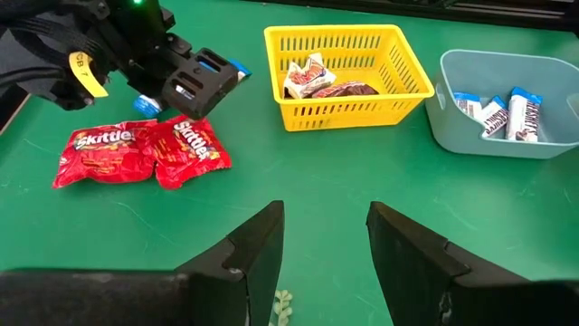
Which is at a greater distance from the camera, the spot at pixel (x=393, y=242) or the spot at pixel (x=342, y=150)?

The spot at pixel (x=342, y=150) is deeper.

what is distance of the pale blue tray near (x=507, y=114) to the camera
Round it.

The pale blue tray near (x=507, y=114) sits about 13in away.

Nearer to camera: the spot at pixel (x=494, y=74), or the spot at pixel (x=265, y=261)?

The spot at pixel (x=265, y=261), by the look of it.

At what distance from the camera does the spot at pixel (x=486, y=86) appear? Round it.

The depth is 13in.

please estimate depth for the spot at pixel (x=401, y=167)
Round it.

12in.

Need depth of the spot at pixel (x=420, y=261) from the camera. Round it.

Roughly 3in from the viewpoint.

